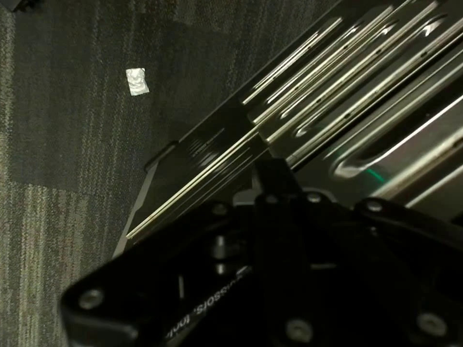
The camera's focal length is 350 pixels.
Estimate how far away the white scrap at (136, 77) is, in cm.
98.5
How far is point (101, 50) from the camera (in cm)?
99.3
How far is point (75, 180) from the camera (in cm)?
110.9
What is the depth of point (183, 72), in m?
1.01
